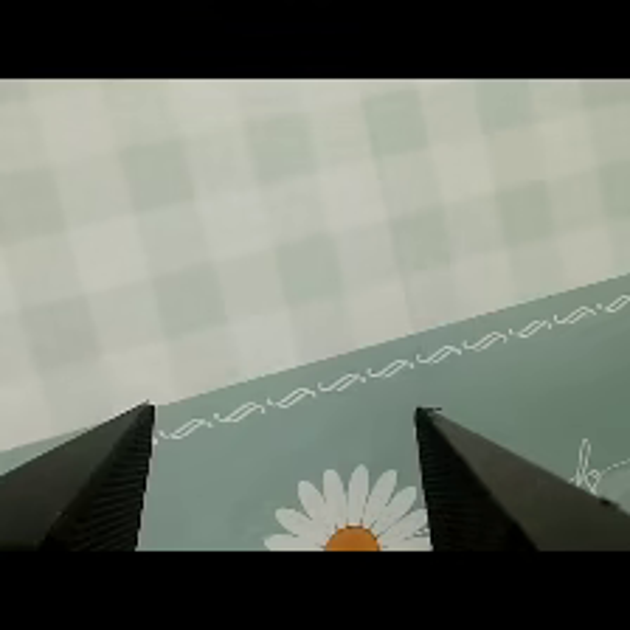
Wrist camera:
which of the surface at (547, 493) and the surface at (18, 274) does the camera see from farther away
the surface at (18, 274)

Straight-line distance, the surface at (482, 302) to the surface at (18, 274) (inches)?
11.6in

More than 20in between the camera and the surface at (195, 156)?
no

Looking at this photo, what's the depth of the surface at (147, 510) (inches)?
16.4in

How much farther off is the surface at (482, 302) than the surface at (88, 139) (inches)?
2.5in

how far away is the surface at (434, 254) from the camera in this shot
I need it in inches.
17.6in

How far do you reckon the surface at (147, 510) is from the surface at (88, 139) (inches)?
8.9in

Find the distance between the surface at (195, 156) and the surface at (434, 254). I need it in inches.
6.6in

